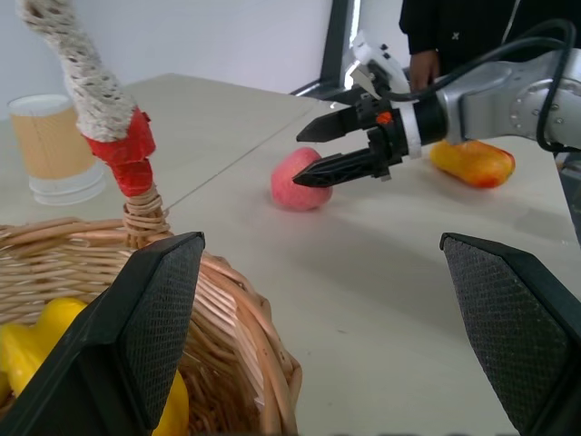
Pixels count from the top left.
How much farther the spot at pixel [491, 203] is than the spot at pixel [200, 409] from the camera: 8 inches.
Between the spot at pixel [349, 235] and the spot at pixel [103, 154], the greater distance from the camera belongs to the spot at pixel [349, 235].
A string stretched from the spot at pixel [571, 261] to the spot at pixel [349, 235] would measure 8 inches.
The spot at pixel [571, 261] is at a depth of 13 inches.
